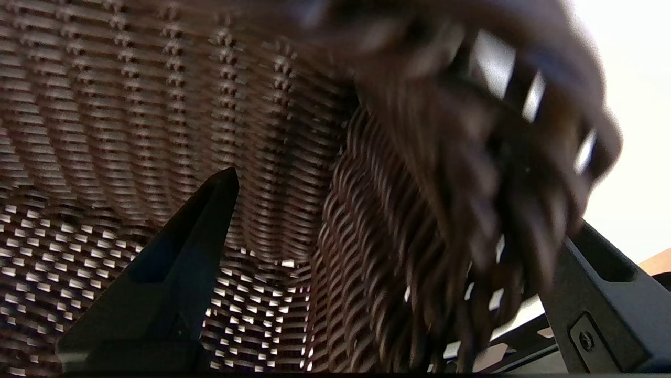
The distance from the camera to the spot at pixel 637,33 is 166 mm.
